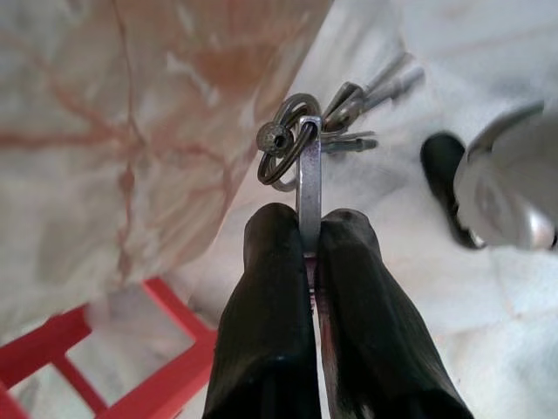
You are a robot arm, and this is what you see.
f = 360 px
From where the picture was taken, point 398,194 is about 0.63 metres away.
Weighing point 125,82 against point 453,330 for camera distance, the nearer is point 125,82.
Checking point 235,176 against point 436,85, the farther from the camera turns out to be point 436,85.
The scene depth at point 169,376 is 0.55 metres.
The vector from point 436,85 to point 398,194 has a length of 0.19 metres.
Measured from the camera, point 407,49 is 0.60 metres away.
